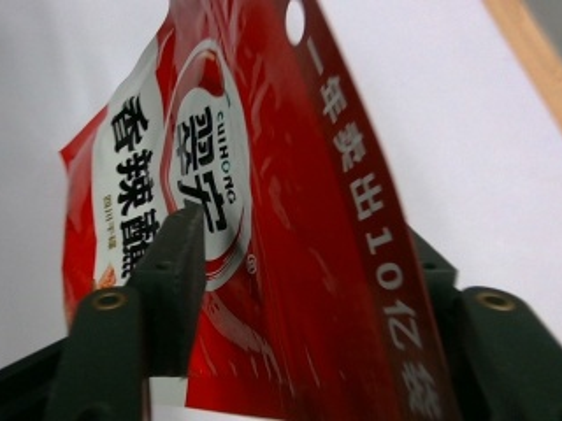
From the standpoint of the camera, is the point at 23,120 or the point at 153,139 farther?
the point at 23,120

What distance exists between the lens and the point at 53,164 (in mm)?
241

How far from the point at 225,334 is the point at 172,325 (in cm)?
6.7

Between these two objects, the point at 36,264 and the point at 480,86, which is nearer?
the point at 36,264

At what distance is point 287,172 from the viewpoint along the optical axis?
0.105m

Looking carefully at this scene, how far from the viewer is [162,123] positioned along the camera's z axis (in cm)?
16.1

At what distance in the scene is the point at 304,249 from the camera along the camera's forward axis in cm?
10.3

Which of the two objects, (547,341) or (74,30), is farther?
(74,30)

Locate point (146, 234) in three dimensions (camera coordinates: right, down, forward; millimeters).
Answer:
(-59, 10, 162)

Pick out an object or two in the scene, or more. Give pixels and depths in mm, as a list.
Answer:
- red seasoning packet [244,176]: 121 mm

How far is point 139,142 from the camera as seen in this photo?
175 millimetres

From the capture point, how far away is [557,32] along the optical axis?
4.226ft

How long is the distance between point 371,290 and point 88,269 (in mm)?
171

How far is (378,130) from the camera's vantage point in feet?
1.059

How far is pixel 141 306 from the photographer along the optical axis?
66 mm

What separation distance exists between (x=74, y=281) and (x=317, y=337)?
0.559 feet

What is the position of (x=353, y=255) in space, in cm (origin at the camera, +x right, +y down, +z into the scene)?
(1.3, 0.8, 7.2)

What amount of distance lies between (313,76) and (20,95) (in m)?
0.252
